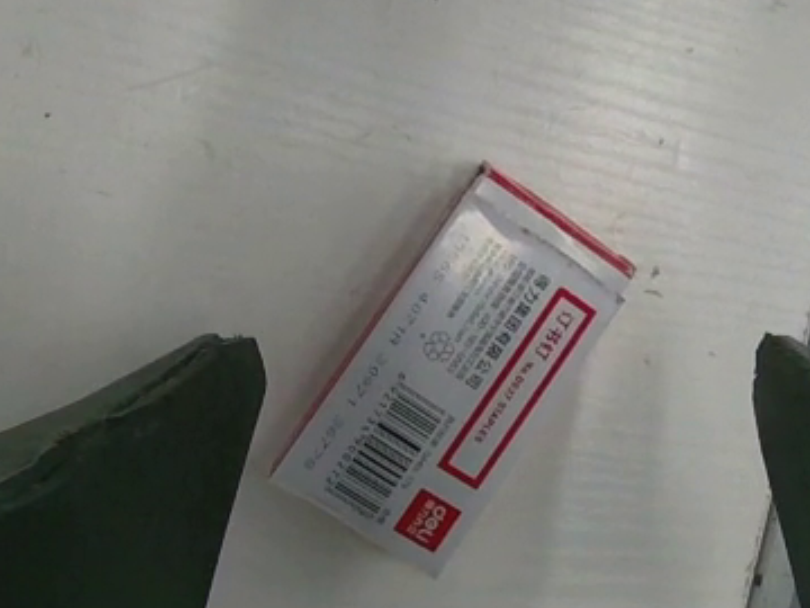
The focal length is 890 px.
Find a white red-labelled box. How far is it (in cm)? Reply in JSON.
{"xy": [403, 449], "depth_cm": 17.0}
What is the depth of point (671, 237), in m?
0.194
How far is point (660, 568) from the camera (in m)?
0.200
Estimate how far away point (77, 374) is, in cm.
16.8
